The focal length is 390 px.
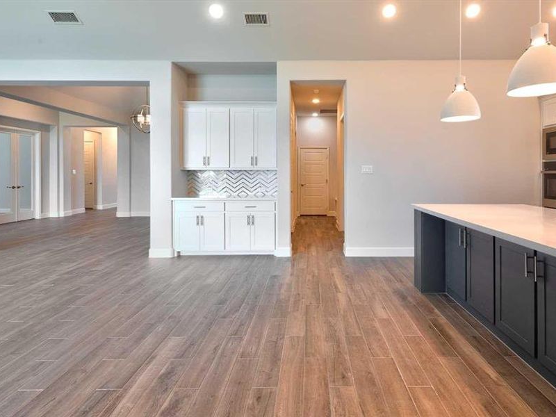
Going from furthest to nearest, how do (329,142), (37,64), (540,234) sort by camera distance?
(329,142) → (37,64) → (540,234)

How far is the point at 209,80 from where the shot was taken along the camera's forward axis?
619 cm

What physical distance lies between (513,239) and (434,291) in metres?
1.85

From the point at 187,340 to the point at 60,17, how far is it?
4350mm

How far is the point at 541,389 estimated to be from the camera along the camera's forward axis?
1.87 metres

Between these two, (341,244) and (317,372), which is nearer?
(317,372)

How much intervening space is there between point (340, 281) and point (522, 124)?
3.54m

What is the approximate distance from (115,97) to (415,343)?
10.1 m

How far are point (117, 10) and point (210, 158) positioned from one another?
2166 millimetres

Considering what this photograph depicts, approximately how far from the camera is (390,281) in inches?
161

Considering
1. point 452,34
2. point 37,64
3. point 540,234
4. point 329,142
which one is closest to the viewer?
point 540,234

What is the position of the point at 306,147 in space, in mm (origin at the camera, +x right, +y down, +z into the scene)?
(865, -1778, 11257)

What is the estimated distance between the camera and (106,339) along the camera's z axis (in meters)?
2.76

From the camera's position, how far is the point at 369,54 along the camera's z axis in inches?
205

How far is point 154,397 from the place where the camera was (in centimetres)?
199

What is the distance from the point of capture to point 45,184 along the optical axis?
1093 cm

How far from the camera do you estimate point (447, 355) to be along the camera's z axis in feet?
7.55

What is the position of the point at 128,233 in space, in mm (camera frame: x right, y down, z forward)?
(-2981, 511, 8052)

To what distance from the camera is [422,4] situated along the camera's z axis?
14.4 feet

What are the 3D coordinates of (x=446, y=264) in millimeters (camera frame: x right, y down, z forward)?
(1593, 529, 3514)

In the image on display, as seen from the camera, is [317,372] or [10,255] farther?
[10,255]

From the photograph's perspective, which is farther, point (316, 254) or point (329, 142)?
point (329, 142)

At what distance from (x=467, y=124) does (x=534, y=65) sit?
350cm
